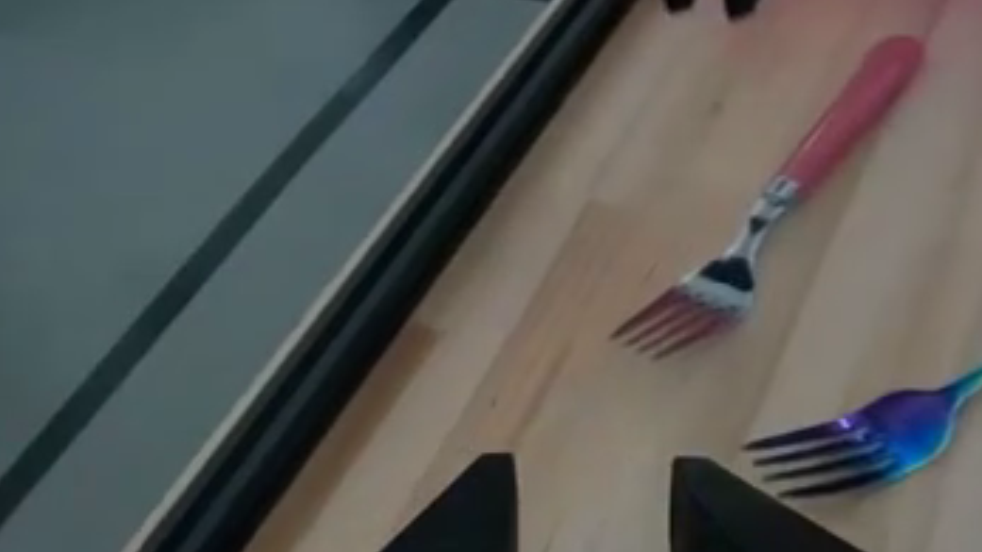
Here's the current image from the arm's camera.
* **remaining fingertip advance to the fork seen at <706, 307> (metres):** 0.208
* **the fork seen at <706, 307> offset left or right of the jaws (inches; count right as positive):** 1.9
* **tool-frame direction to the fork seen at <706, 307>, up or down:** down
